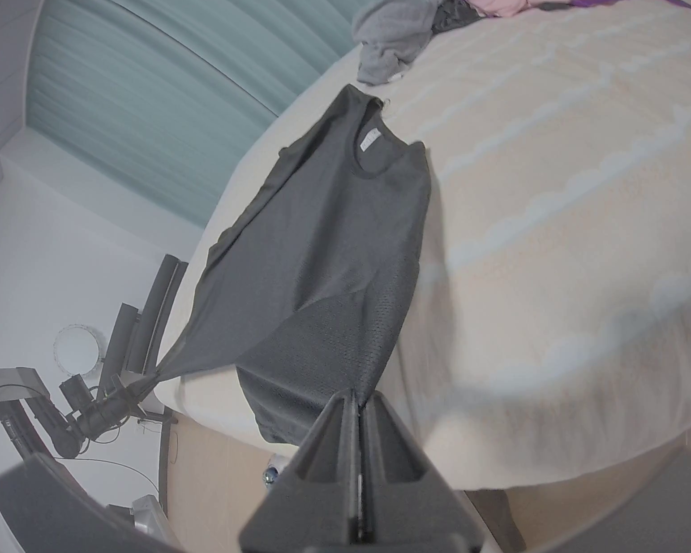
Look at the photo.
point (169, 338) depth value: 0.68 metres
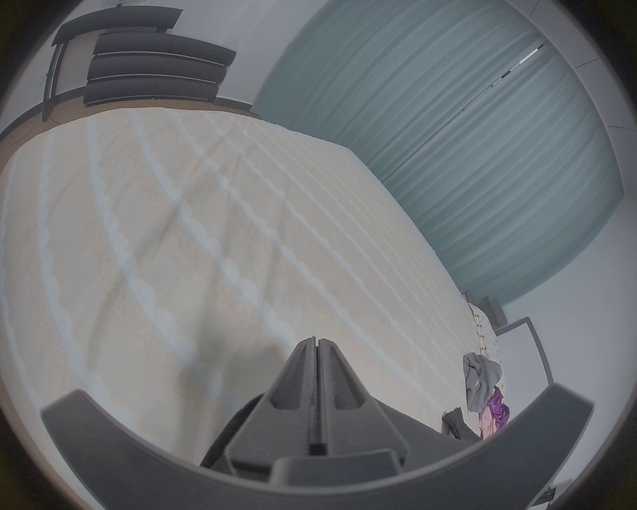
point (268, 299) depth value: 0.17 metres
